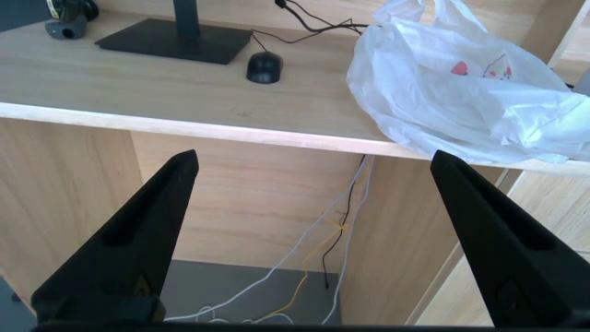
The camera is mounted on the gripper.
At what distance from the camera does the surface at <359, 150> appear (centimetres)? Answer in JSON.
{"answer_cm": 33.3}
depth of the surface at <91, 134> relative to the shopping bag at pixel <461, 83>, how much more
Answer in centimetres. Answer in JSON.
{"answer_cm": 43.3}
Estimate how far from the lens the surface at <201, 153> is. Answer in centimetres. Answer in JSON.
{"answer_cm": 90.2}
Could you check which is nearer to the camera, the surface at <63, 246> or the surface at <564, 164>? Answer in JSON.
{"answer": "surface at <564, 164>"}
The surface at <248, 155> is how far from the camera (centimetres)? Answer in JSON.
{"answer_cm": 89.4}
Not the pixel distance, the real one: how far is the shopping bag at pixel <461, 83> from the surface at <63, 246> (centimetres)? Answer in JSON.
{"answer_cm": 79.0}
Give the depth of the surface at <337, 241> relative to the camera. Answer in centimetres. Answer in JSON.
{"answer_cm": 105.5}
